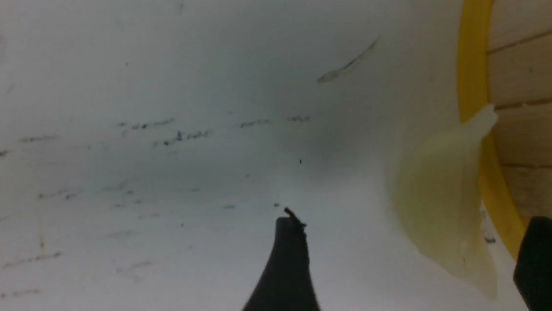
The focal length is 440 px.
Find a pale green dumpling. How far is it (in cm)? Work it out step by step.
Location: (438, 195)
Edges: (395, 201), (480, 202)
Span in pixels = sqrt((480 - 395)^2 + (202 - 201)^2) = 85 px
Real span ≈ 2.9 cm
Depth = focal length * real span / span in pixels = 440 * 2.9 / 85 = 15.0 cm
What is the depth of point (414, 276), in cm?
16.0
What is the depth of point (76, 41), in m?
0.149
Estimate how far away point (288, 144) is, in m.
0.157
